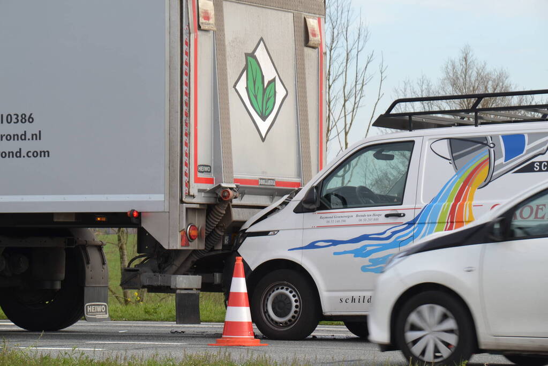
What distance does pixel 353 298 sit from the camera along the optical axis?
1980 centimetres

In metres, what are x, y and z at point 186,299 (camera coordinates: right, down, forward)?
(-0.96, 1.28, 21.39)

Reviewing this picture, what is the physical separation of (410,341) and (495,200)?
4.04m

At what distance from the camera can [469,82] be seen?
69.2m

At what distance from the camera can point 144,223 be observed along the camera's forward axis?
839 inches

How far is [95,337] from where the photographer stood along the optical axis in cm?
2264

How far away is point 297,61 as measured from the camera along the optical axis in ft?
77.9

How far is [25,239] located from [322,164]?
3.80 metres

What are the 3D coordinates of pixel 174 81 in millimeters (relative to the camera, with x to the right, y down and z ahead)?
(-1082, -1100, 21172)

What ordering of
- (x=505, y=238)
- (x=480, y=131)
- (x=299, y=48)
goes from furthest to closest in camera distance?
(x=299, y=48)
(x=480, y=131)
(x=505, y=238)

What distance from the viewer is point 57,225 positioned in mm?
23094

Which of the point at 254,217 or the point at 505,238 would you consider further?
the point at 254,217

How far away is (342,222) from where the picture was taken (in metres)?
20.1

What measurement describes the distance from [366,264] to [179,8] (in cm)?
373

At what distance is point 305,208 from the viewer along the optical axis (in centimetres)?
2075

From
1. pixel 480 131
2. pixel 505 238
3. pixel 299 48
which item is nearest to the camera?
pixel 505 238

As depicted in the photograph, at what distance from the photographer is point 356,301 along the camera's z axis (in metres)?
19.8

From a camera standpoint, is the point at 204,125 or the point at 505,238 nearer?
the point at 505,238

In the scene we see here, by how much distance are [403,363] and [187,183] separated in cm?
584

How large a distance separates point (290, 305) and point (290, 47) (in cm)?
427

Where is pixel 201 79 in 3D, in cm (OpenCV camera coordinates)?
(-81, -116, 2172)

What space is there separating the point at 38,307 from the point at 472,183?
26.8 feet

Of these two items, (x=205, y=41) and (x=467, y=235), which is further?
(x=205, y=41)
